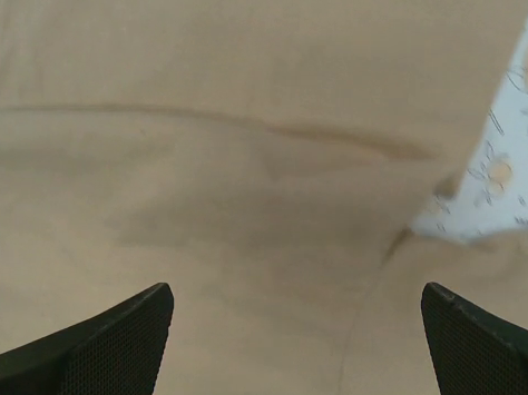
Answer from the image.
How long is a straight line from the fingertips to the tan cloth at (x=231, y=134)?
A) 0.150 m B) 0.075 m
A

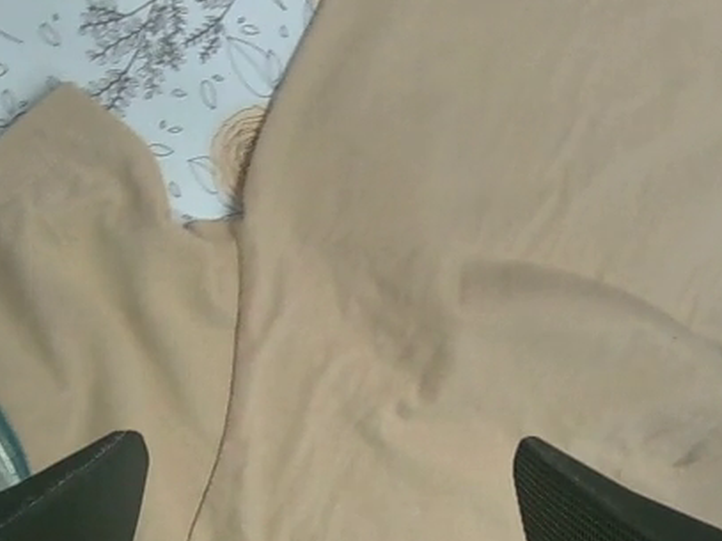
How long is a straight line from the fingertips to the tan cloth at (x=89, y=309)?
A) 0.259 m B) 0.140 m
B

